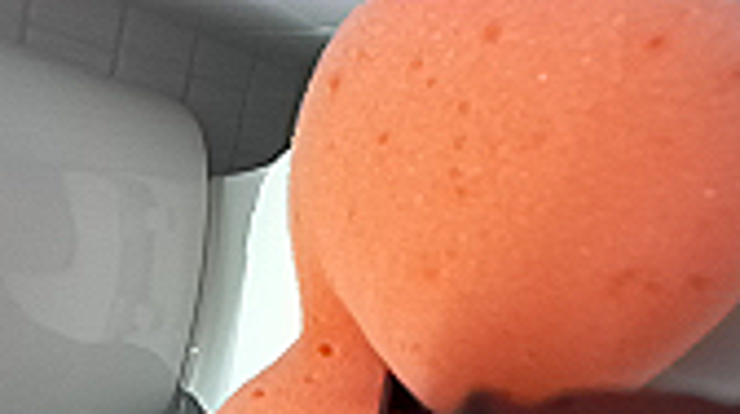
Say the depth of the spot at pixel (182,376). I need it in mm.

367 millimetres

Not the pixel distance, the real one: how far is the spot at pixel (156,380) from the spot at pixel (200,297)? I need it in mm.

85 millimetres

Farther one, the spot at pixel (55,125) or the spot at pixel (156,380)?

the spot at pixel (156,380)

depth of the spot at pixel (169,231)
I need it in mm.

333 millimetres

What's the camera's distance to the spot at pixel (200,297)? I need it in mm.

358 millimetres

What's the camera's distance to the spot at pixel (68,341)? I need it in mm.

297 millimetres

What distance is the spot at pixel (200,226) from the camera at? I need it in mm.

348 millimetres

